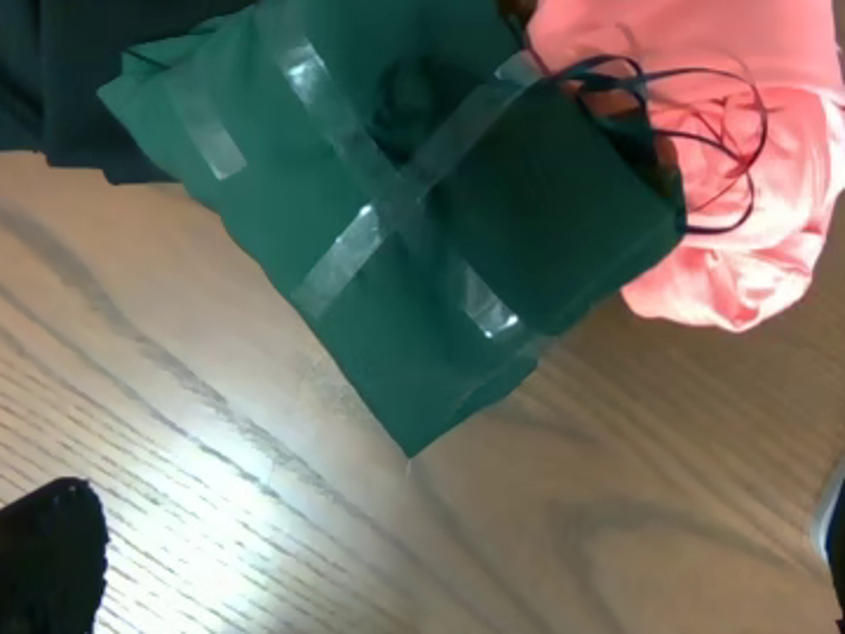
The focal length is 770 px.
What's the left-right separation from the fingertips to the rolled salmon-pink garment located at (693, 83)? 8.7 centimeters right
how far till the fingertips are even with the rolled salmon-pink garment located at (693, 83) 20.1 centimeters
